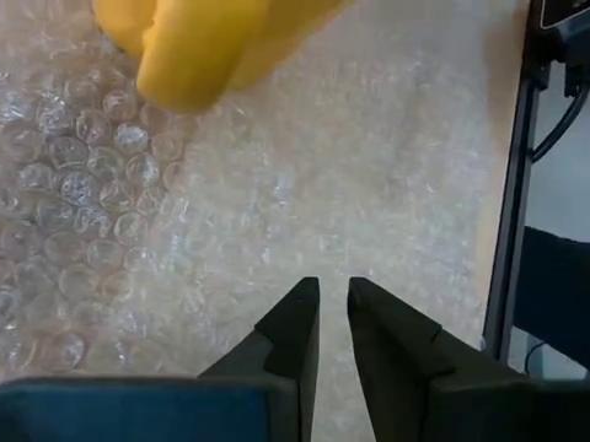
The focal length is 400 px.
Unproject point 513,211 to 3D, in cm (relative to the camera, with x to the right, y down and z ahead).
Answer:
(12.6, -0.5, 22.8)

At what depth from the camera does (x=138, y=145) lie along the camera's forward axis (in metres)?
0.13

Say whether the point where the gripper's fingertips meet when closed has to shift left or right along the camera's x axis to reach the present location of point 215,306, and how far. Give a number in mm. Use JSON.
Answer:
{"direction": "left", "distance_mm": 38}

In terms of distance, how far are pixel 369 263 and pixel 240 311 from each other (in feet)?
0.20

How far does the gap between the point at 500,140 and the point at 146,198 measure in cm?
20.3

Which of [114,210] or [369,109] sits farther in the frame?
[369,109]

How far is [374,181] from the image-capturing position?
0.585ft

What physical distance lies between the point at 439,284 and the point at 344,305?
0.06m

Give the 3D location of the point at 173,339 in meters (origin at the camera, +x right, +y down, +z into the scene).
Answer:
(-0.038, 0.037, 0.125)

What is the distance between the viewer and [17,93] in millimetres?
114

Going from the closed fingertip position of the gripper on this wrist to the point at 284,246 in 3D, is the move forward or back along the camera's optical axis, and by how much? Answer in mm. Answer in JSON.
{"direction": "forward", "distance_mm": 41}

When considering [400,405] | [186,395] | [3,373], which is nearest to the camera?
[186,395]

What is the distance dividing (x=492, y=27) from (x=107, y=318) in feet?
0.89

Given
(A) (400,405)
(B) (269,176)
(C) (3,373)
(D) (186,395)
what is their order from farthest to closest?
1. (B) (269,176)
2. (C) (3,373)
3. (A) (400,405)
4. (D) (186,395)

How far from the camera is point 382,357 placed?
77 millimetres

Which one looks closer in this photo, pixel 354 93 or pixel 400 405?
pixel 400 405

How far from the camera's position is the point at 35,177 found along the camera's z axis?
0.372 ft

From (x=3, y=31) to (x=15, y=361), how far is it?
0.306 feet

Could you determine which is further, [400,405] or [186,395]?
[400,405]

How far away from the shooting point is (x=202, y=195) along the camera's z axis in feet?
0.45

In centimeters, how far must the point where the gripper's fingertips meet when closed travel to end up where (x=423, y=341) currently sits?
4.3

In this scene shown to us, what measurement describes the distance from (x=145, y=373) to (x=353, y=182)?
10.8 cm

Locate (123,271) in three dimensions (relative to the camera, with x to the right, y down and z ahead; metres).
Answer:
(-0.052, 0.016, 0.121)

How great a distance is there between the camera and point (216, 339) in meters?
0.13

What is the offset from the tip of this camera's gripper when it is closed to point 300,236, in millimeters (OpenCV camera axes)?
(-9, -14, 45)

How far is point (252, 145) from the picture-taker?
5.90 inches

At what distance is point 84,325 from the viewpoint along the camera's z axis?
114 mm
